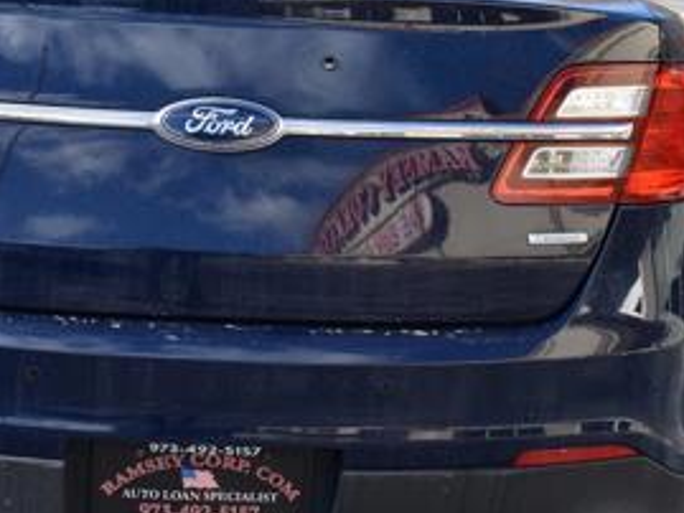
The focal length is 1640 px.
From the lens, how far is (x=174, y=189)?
258cm

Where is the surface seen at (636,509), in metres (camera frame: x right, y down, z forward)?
(0.50, 0.43, 2.86)

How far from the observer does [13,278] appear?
102 inches

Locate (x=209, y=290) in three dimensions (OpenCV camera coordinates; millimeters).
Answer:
(-211, 55, 2610)

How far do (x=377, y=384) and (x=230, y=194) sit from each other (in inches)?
15.1

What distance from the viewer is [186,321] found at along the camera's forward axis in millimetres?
2615

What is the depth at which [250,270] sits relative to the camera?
2608mm

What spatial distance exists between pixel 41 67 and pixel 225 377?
571 millimetres

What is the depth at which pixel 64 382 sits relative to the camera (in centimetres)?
257

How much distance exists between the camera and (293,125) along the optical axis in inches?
102

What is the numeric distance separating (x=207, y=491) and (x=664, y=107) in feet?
3.30

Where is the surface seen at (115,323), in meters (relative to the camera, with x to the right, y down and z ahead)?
(-0.36, 0.11, 2.60)

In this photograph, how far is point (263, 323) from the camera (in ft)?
8.65

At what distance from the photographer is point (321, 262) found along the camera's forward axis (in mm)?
2625

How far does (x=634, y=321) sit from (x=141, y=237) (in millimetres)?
846

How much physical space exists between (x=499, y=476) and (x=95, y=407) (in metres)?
0.67

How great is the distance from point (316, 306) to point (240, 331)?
13 centimetres

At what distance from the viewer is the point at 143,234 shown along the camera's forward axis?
8.43ft
